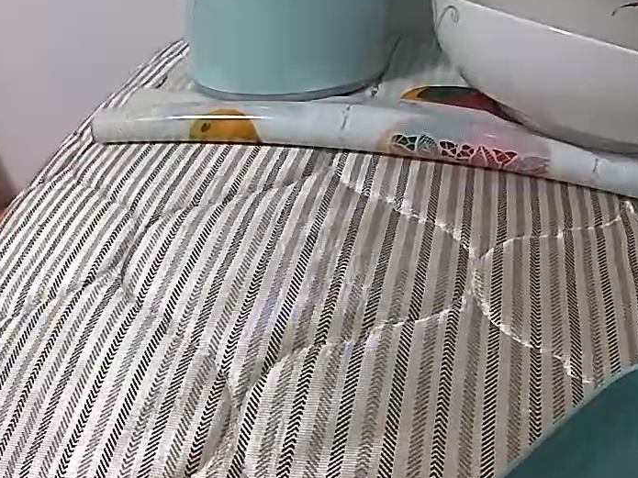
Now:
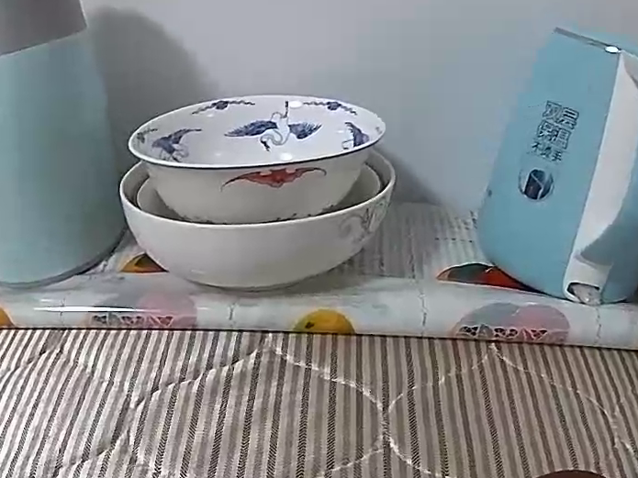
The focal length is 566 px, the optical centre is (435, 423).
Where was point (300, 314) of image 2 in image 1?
out of view
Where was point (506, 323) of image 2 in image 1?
out of view
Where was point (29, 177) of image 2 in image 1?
out of view
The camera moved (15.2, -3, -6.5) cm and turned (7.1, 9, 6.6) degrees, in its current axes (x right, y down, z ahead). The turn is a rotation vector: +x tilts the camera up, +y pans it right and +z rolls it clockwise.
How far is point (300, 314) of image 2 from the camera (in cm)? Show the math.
Match in image 1: out of view, so can't triangulate
Estimated depth ≈ 34.2 cm
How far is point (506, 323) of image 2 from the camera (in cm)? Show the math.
Match in image 1: out of view, so can't triangulate
Estimated depth ≈ 36.6 cm
